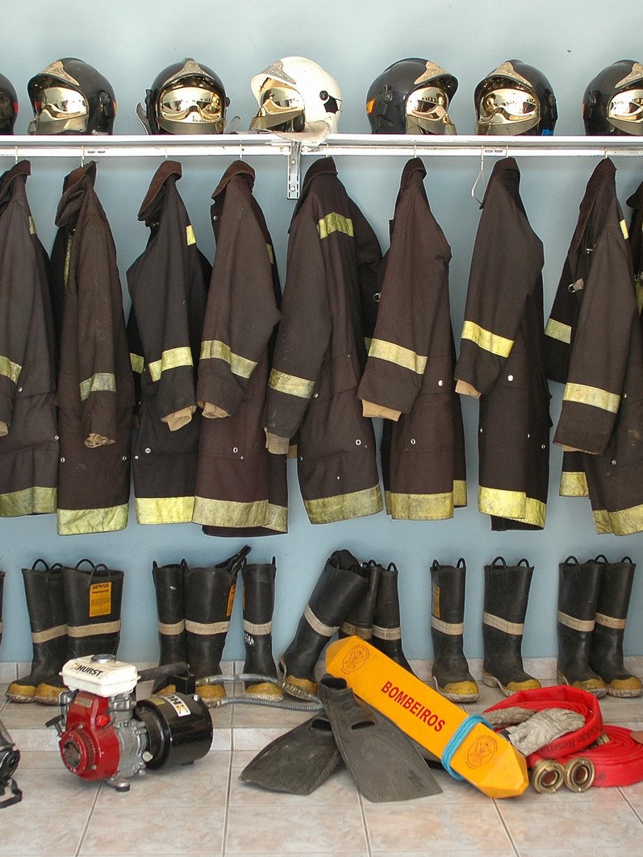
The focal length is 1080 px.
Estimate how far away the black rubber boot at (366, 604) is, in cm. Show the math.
Endpoints: (369, 560), (358, 636)
Actual size ≈ 29.6 cm
Size in the image = √((369 − 358)² + (636 − 560)²) = 77 px
Distance = focal length × actual size ÷ size in the image = 1080 × 29.6 ÷ 77 = 415.2 cm
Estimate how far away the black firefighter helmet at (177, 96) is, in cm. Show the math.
Endpoints: (137, 105), (229, 105)
Actual size ≈ 32.2 cm
Size in the image = 229 − 137 = 92 px
Distance = focal length × actual size ÷ size in the image = 1080 × 32.2 ÷ 92 = 378.0 cm
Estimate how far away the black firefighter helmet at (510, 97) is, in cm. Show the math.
Endpoints: (474, 99), (556, 99)
Actual size ≈ 29.2 cm
Size in the image = 556 − 474 = 82 px
Distance = focal length × actual size ÷ size in the image = 1080 × 29.2 ÷ 82 = 384.6 cm
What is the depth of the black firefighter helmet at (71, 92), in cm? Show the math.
Endpoints: (28, 96), (114, 96)
Actual size ≈ 30.2 cm
Size in the image = 114 − 28 = 86 px
Distance = focal length × actual size ÷ size in the image = 1080 × 30.2 ÷ 86 = 379.3 cm
